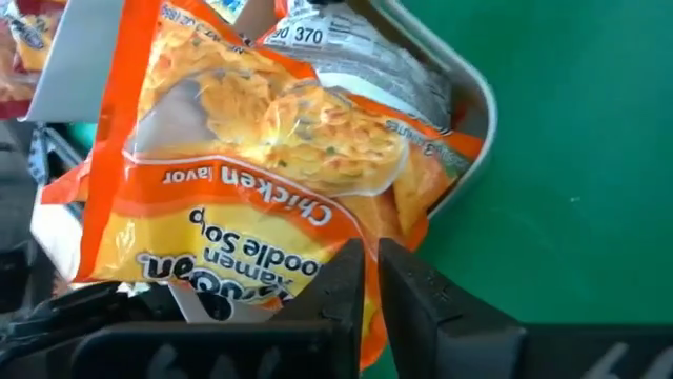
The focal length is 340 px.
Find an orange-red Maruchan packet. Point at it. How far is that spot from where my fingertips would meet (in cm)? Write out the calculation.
Where the fingertips would meet: at (371, 252), depth ≈ 11.0 cm
Orange-red Maruchan packet: at (253, 166), depth ≈ 10.8 cm
Ahead = object depth - fingertip depth = 10.8 - 11.0 = -0.2 cm
Right of the fingertips ≈ -3.7 cm
Down from the fingertips ≈ -2.7 cm
Distance = √(ahead² + right² + down²) = √((-0.2)² + (-3.7)² + (-2.7)²) = 4.6 cm
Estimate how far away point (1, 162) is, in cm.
257.6
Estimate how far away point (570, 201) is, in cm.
17.5
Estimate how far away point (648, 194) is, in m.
0.160
